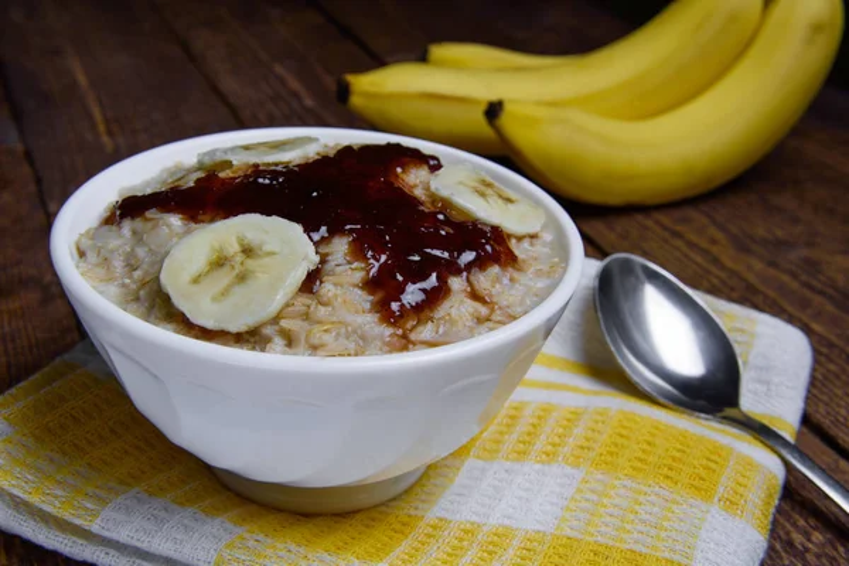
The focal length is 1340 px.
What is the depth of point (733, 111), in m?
0.495
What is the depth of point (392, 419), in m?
0.276
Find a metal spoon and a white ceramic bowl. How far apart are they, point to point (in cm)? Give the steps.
Metal spoon: pixel (684, 353), depth: about 37.0 cm
White ceramic bowl: pixel (306, 391), depth: about 26.3 cm
Gap in the image plane: about 9.5 cm
Depth gap = 37.0 - 26.3 = 10.7 cm
Total distance = sqrt(gap in the image plane^2 + depth gap^2) = sqrt(9.5^2 + 10.7^2) = 14.3 cm
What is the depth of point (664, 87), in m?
0.516
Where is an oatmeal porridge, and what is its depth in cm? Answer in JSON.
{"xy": [323, 249], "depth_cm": 29.0}
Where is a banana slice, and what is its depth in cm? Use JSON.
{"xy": [238, 270], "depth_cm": 28.2}
